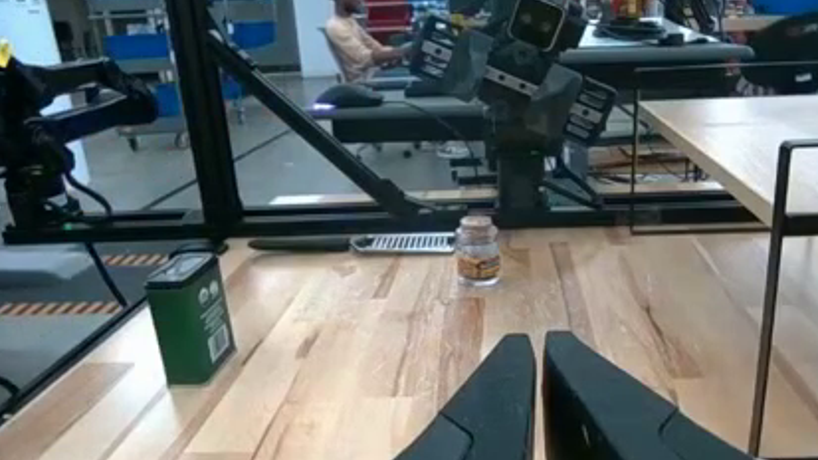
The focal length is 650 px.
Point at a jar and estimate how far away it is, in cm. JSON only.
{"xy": [476, 232], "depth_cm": 59.9}
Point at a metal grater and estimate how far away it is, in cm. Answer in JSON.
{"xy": [414, 242], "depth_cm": 72.0}
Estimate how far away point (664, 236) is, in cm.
71.5
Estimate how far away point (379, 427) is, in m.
0.408
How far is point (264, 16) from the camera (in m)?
4.332
